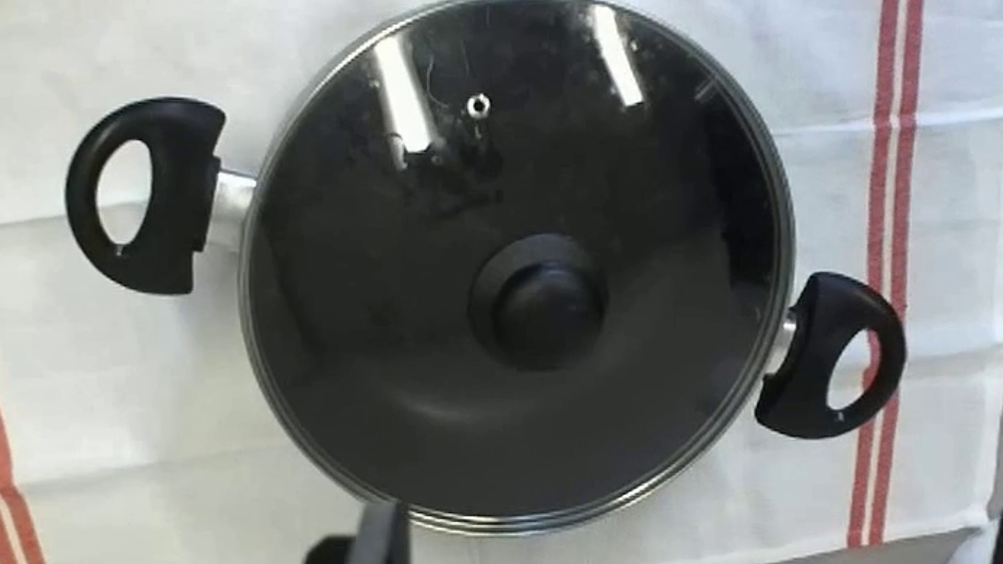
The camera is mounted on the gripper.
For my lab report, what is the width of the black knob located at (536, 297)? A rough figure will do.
0.06 m

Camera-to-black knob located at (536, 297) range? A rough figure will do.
0.45 m

